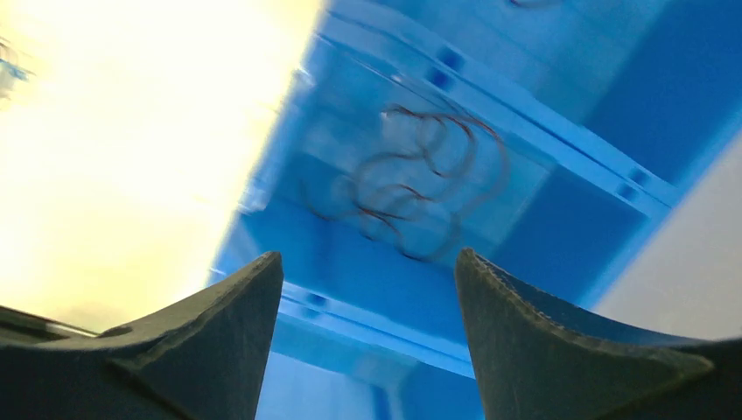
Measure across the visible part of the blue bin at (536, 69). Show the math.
Actual span ≈ 27.2 cm
Opposite edges: (243, 210), (670, 210)
Span in the image = 670 - 243 = 427 px
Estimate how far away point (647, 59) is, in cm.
28.4
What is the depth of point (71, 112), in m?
0.279
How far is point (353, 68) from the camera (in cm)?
28.4
